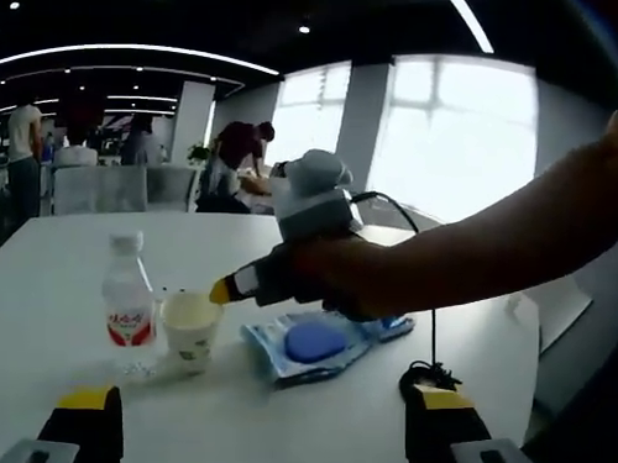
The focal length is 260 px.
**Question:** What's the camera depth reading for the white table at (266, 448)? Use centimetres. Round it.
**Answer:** 18cm

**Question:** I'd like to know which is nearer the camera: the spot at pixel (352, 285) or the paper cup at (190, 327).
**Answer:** the spot at pixel (352, 285)

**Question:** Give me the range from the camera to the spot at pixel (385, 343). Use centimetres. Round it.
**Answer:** 39cm

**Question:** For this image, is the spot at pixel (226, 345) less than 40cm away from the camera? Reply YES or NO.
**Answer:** YES

